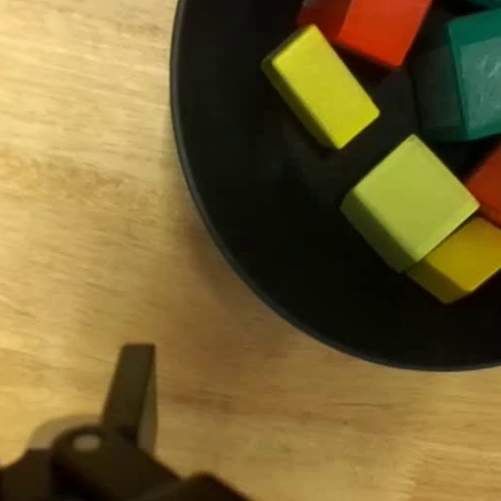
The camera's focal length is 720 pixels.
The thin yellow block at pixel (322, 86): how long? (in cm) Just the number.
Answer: 3.8
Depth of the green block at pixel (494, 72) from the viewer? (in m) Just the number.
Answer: 0.227
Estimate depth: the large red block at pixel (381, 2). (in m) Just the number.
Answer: 0.223
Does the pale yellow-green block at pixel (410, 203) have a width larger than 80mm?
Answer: No
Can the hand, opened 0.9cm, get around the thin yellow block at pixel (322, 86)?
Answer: No
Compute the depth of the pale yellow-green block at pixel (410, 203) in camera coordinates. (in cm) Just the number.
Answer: 24.3
